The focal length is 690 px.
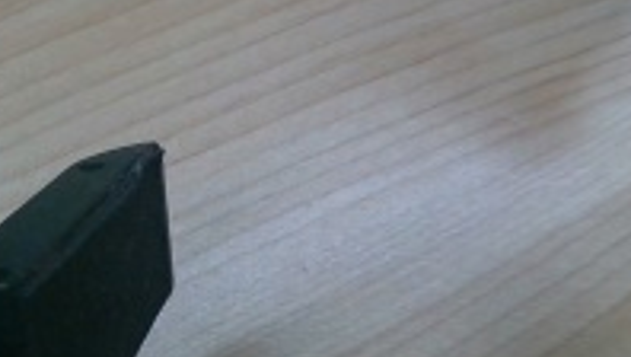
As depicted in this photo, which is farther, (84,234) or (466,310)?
(466,310)

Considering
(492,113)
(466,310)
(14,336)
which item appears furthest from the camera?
(492,113)

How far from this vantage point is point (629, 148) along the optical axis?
0.135m

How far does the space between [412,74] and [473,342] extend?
2.29 inches

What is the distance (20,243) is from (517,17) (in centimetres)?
12.1

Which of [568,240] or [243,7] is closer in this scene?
[568,240]

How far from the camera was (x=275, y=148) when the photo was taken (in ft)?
0.449

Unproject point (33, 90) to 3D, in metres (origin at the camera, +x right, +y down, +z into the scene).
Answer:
(-0.057, -0.018, 0.145)

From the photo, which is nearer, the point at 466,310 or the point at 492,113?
the point at 466,310

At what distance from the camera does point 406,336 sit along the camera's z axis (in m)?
0.117

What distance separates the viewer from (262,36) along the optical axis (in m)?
0.152

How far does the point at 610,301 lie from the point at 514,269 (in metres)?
0.017

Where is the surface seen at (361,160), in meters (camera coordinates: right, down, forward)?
(0.009, -0.004, 0.135)

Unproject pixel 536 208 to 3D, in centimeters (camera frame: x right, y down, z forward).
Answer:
(4.2, 0.6, 12.8)

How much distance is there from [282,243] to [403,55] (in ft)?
0.167

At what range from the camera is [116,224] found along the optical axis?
0.079 metres

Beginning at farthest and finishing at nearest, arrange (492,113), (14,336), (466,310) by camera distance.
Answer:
1. (492,113)
2. (466,310)
3. (14,336)

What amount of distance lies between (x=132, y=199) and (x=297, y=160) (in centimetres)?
5.5

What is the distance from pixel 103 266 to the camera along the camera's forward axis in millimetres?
77

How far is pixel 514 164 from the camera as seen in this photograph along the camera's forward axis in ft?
0.439

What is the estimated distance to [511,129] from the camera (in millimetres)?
138

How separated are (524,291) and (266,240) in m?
0.047

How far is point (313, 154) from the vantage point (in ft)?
0.446
